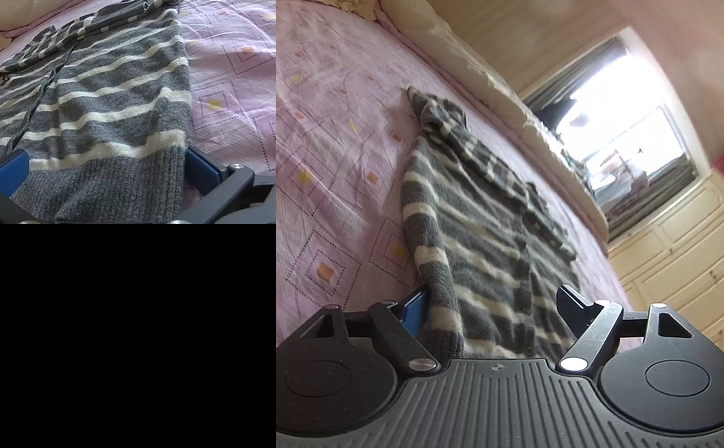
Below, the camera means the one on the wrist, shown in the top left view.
Along the camera's viewing axis, the spot at pixel (217, 209) is 67 millimeters out.
From where the picture was taken, the spot at pixel (9, 11) is about 927 millimeters away.
The spot at pixel (91, 205) lies at roughly 147 millimeters from the camera.
The distance between the lens and the spot at pixel (151, 73) is 230 millimeters.
The estimated distance from the spot at pixel (217, 209) to the spot at pixel (165, 199) is 61 millimeters.
Of the spot at pixel (165, 199) and the spot at pixel (235, 139), the one sitting further away is the spot at pixel (235, 139).
